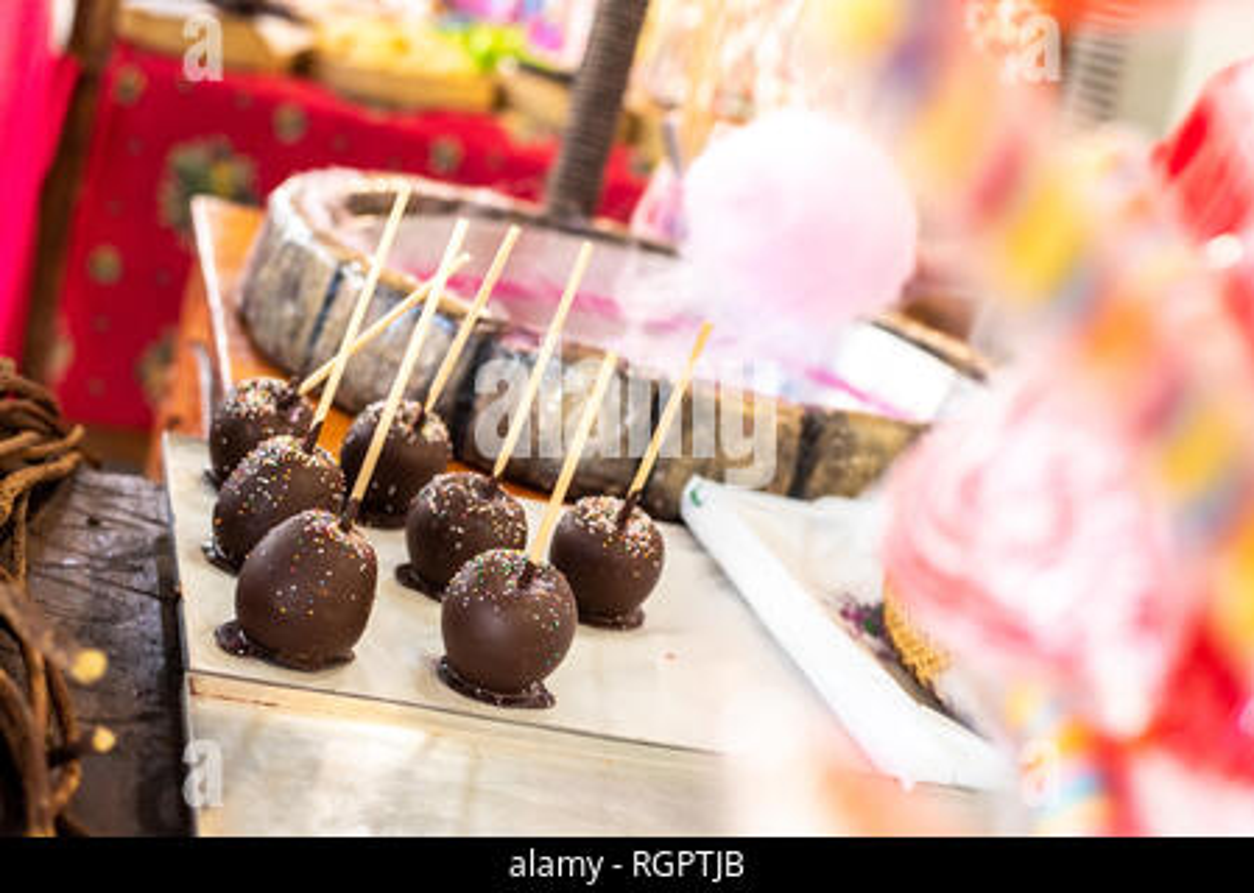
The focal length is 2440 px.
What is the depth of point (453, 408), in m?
1.675
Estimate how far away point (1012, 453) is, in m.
0.812
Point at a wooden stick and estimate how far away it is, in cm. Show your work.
Pixel: (406, 372)
Edge pixels: (347, 526), (465, 221)
Size in the image = sqrt((465 - 347)**2 + (526 - 221)**2) = 327 px
Actual size ~ 16.6 cm
Distance from the camera = focal length * actual size / size in the image = 2440 * 16.6 / 327 = 123.9 cm
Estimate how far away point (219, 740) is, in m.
1.137
